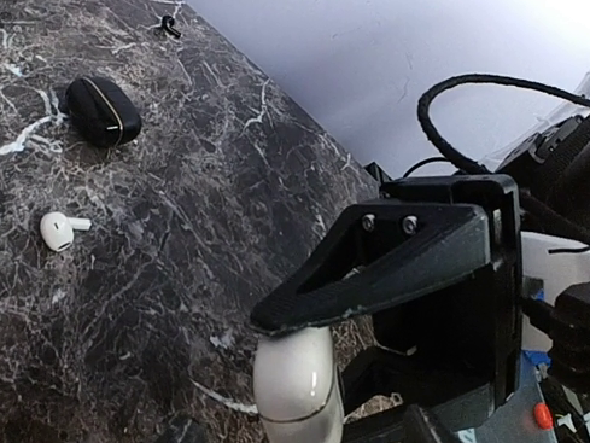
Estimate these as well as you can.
Pixel <360, 211> sits 16.0 centimeters from the camera.
Comparing pixel <412, 392> and pixel <577, 10>, the smaller distance from the camera belongs to pixel <412, 392>.
Ranking pixel <85, 383> and pixel <46, 415> by depth, the farther comes out as pixel <85, 383>.
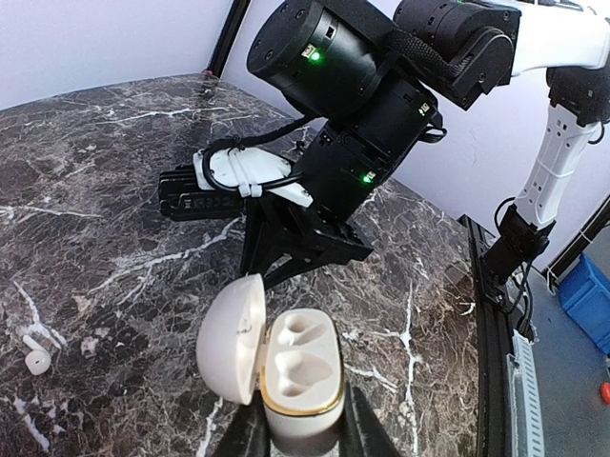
Pixel <419, 345> sits 31.8 centimeters from the camera.
Comparing pixel <176, 49> and pixel <107, 265>, the smaller distance from the camera belongs to pixel <107, 265>.
Ranking pixel <190, 307> and pixel <65, 15> by depth, the farther comes out as pixel <65, 15>.
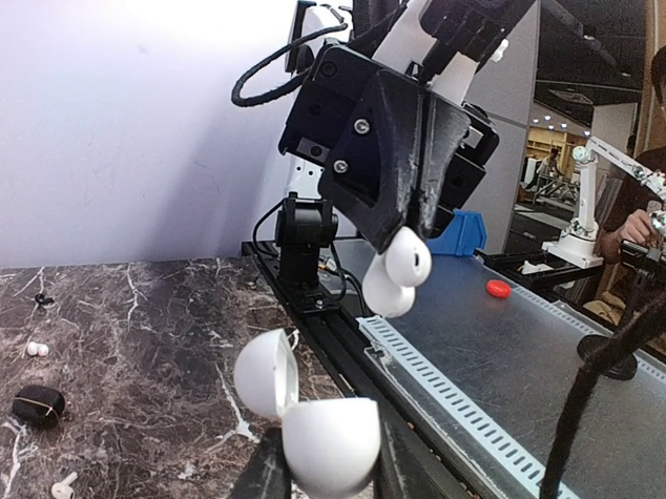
Pixel <99, 299> sits 44.9 centimeters from the camera.
Comparing pixel <538, 213> and pixel <592, 318>, the smaller distance from the camera belongs to pixel <592, 318>.
Ranking pixel <597, 479> and pixel <498, 283> by depth, the farther comes out as pixel <498, 283>.
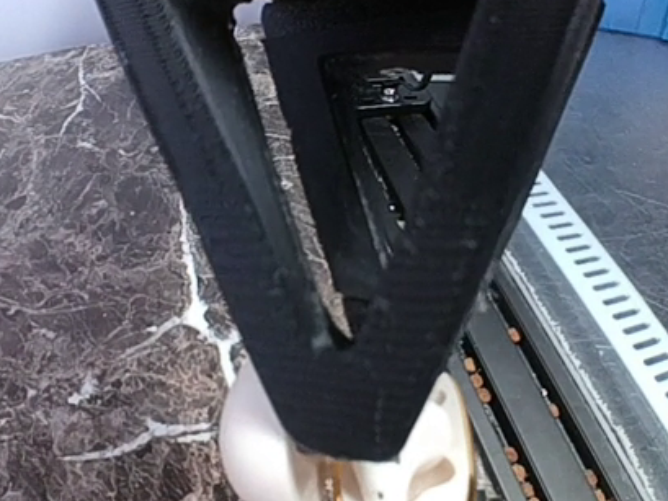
Pixel <567, 54> sits 4.5 centimeters from the camera.
Comparing pixel <121, 327> and pixel <392, 51>, the smaller distance from the camera belongs to pixel <392, 51>.
Ranking pixel <260, 433> and pixel <334, 87> by depth, the farther comes out as pixel <334, 87>.
